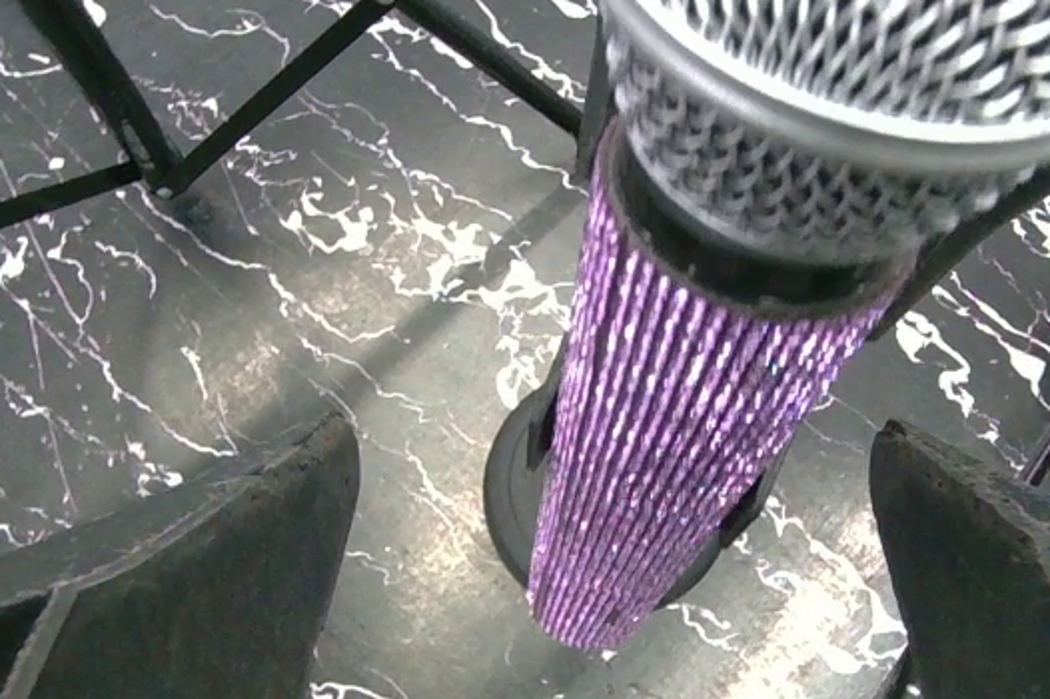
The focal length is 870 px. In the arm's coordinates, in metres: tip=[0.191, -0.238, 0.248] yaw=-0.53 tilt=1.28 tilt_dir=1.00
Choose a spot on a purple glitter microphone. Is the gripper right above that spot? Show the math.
Purple glitter microphone: pixel (885, 0)
Going straight down, the gripper lands at: (611, 430)
Error right in the image ≈ 0.009 m
Error up in the image ≈ 0.006 m
Image right, in the arm's axes = (cos(yaw), sin(yaw)) = (cos(-0.53), sin(-0.53)) = (0.863, -0.506)
Image up, in the arm's axes = (-sin(yaw), cos(yaw)) = (0.506, 0.863)
Move = error right × image right + error up × image up = 0.009 × (0.863, -0.506) + 0.006 × (0.506, 0.863) = (0.011, 0.001) m
New position = tip + move = (0.191, -0.238) + (0.011, 0.001) = (0.202, -0.237) m
Distance to move = √(0.011² + 0.001²) = 0.011 m
Lined up (within 0.02 m)? 0.011 < 0.02, so yes
